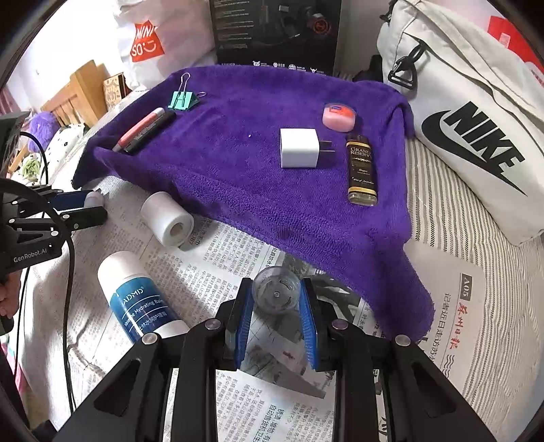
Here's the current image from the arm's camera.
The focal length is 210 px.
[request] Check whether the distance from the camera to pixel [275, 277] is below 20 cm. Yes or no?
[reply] Yes
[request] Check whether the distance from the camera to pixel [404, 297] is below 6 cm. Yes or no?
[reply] No
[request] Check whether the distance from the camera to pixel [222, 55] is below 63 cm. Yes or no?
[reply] Yes
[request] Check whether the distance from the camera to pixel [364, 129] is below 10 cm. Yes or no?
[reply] No
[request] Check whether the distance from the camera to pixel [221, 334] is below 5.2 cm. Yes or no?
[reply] No
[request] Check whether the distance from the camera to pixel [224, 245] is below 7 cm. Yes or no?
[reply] No
